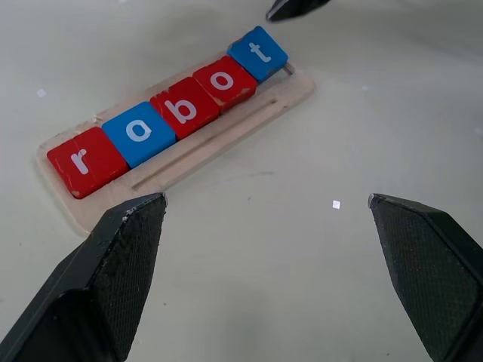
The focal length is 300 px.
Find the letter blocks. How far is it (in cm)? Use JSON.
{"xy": [170, 113], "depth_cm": 16.7}
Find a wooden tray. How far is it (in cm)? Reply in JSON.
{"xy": [250, 121], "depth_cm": 18.2}
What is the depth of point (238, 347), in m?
0.13
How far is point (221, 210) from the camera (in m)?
0.16
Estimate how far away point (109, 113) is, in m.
0.17
